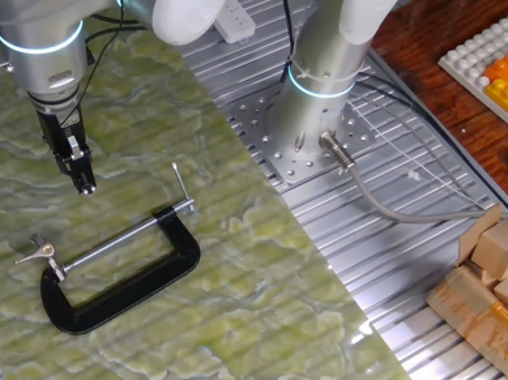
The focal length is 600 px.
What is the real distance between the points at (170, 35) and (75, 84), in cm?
16.2
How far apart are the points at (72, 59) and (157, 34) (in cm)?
12.2
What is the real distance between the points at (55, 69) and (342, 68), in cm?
53.7
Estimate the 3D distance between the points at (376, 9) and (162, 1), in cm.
45.6
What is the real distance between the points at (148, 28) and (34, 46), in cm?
12.9
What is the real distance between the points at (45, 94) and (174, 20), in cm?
20.5
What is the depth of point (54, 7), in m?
0.635
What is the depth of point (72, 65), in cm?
72.1
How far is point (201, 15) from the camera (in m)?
0.643
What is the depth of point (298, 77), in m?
1.081
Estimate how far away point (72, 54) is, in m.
0.708
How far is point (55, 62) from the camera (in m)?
0.702
